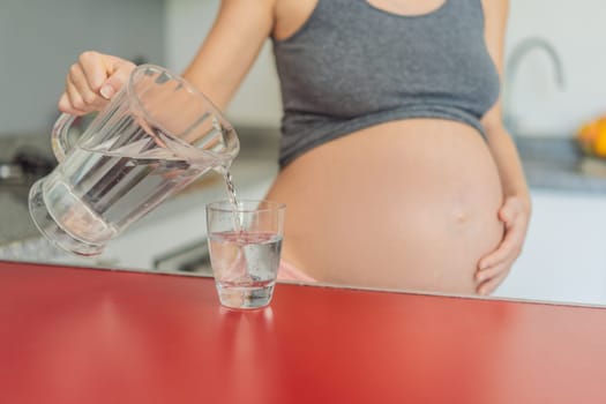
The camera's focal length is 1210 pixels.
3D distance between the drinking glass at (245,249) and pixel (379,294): 0.15 m
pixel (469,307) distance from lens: 1.14 m
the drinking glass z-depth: 1.10 m
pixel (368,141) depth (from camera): 1.42 m
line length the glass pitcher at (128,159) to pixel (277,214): 0.15 m
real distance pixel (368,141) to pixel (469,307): 0.34 m
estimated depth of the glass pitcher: 1.07 m
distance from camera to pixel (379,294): 1.17 m
